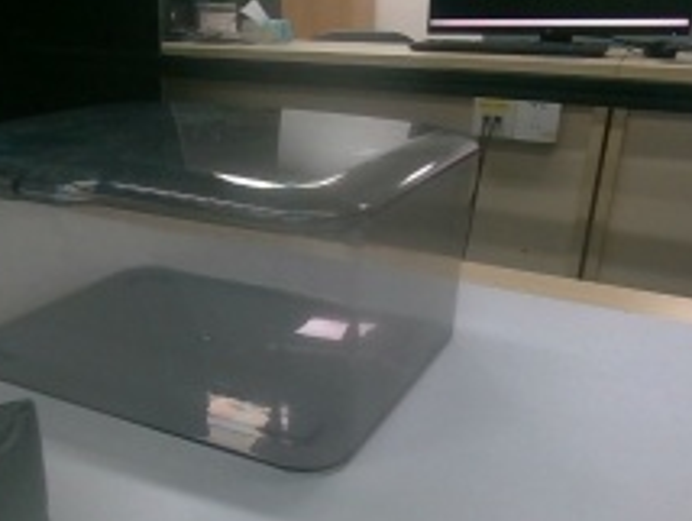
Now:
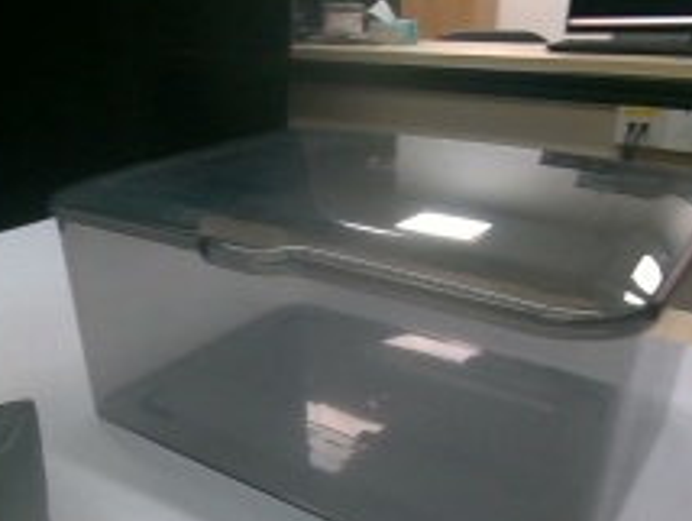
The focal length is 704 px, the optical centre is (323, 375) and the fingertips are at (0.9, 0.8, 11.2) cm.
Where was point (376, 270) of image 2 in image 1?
[161, 195]
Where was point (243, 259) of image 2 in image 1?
[47, 193]
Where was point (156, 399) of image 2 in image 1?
[2, 346]
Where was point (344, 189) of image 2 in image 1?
[148, 139]
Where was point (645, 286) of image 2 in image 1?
[373, 198]
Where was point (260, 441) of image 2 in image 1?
[95, 373]
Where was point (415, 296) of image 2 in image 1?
[191, 212]
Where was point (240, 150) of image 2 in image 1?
[68, 117]
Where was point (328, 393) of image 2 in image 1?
[162, 333]
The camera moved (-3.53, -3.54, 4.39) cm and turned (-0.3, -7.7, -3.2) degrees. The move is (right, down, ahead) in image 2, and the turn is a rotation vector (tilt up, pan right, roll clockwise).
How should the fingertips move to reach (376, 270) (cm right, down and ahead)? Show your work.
In image 1: (161, 195)
Lens distortion: small
With the camera's turn undone = (161, 195) rotated by (0.3, 7.7, 3.2) degrees = (268, 189)
Shift in x = 268 - 376 = -108 px
Pixels from centre = 268 - 323 = -55 px
Depth = (focal length · move right - pixels from centre · move ahead) / shift = (704 · (-3.53) - (-55) · 4.39) / (-108) = (-2485.12 - (-241.45)) / (-108) = -2243.67 / (-108) = 20.8 cm
Right of the camera = (x - centre x) · depth / focal length = (376 - 323) · 20.8 / 704 = 1.6 cm
Down from the camera = (y - centre y) · depth / focal length = (270 - 375) · 20.8 / 704 = -3.1 cm
Offset = (right, down, depth) - fingertips = (1.6, -3.1, 20.8) - (0.9, 0.8, 11.2) = (0.7, -3.9, 9.6) cm
Would closing now pinch that exact spot? no
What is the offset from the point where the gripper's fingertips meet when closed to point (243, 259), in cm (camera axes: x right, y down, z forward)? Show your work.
In image 1: (47, 193)
Lens distortion: small
With the camera's turn undone = (47, 193) rotated by (0.3, 7.7, 3.2) degrees = (161, 185)
Shift in x = 161 - 243 = -82 px
Pixels from centre = 161 - 323 = -162 px
Depth = (focal length · move right - pixels from centre · move ahead) / shift = (704 · (-3.53) - (-162) · 4.39) / (-82) = (-2485.12 - (-711.18)) / (-82) = -1773.94 / (-82) = 21.6 cm
Right of the camera = (x - centre x) · depth / focal length = (243 - 323) · 21.6 / 704 = -2.5 cm
Down from the camera = (y - centre y) · depth / focal length = (259 - 375) · 21.6 / 704 = -3.6 cm
Offset = (right, down, depth) - fingertips = (-2.5, -3.6, 21.6) - (0.9, 0.8, 11.2) = (-3.4, -4.4, 10.4) cm
Would closing now pinch that exact spot? no
